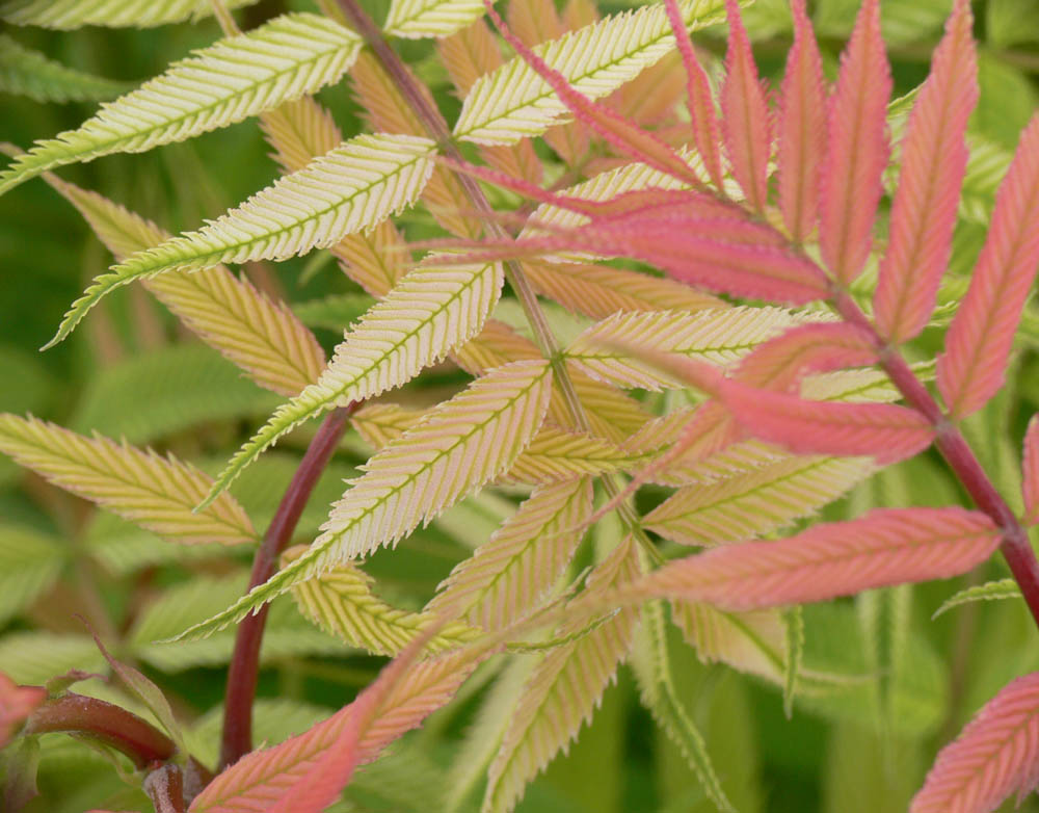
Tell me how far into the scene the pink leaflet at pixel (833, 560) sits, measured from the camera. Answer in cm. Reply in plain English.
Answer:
The pink leaflet at pixel (833, 560) appears at a camera distance of 25 cm.
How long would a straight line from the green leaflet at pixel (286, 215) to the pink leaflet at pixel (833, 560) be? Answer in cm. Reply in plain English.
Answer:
Between the green leaflet at pixel (286, 215) and the pink leaflet at pixel (833, 560), the distance is 11 cm.
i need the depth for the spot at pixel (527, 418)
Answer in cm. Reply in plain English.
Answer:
Relative to the camera, the spot at pixel (527, 418) sits at a depth of 30 cm.
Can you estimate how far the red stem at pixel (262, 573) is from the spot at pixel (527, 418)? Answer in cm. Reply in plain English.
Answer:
Between the spot at pixel (527, 418) and the red stem at pixel (262, 573), the distance is 7 cm.
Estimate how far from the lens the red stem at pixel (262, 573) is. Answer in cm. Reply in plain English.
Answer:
The camera is separated from the red stem at pixel (262, 573) by 33 cm.
